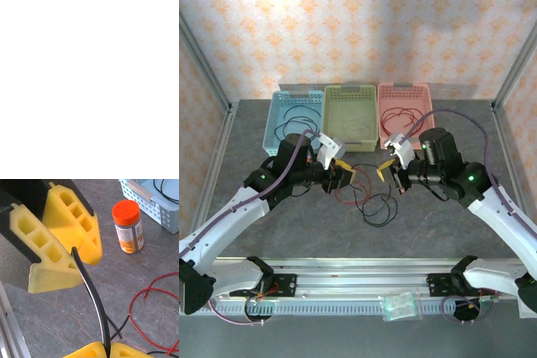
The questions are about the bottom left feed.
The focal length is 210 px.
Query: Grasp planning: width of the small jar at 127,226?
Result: 5.2 cm
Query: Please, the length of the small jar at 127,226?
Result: 11.1 cm
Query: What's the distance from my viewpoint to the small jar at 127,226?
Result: 39.9 cm
